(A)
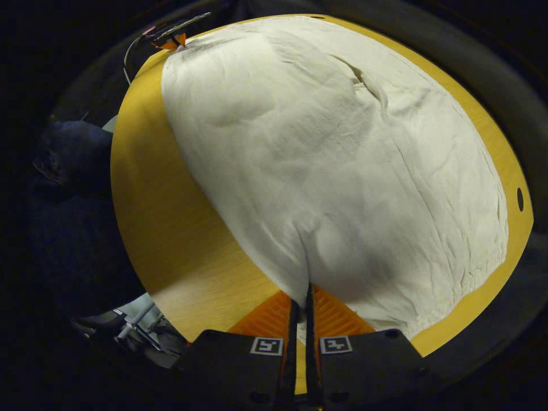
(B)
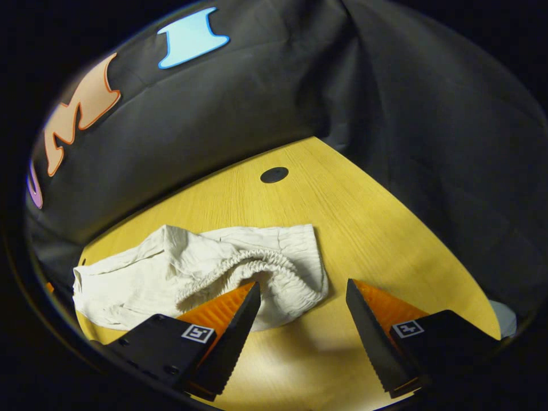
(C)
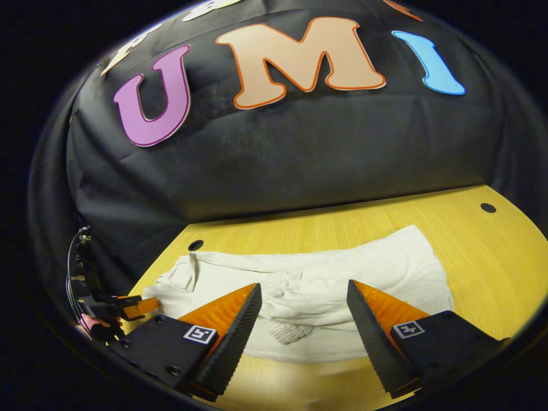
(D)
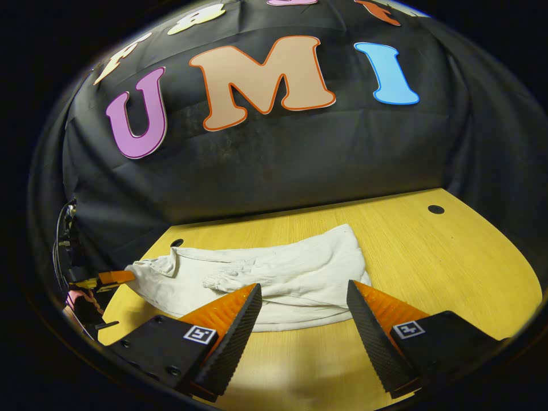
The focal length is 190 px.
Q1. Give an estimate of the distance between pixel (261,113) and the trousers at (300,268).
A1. Around 442 mm

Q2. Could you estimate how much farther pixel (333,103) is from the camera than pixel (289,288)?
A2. Around 141 mm

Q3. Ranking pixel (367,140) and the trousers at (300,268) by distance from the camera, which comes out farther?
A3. Pixel (367,140)

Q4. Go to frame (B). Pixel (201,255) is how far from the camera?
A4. Around 211 mm

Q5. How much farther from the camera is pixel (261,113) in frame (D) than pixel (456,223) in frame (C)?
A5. 176 mm

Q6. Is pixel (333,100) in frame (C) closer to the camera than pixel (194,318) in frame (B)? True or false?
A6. False

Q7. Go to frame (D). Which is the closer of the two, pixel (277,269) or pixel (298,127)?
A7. Pixel (277,269)

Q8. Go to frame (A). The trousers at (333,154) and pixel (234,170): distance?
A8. Around 78 mm

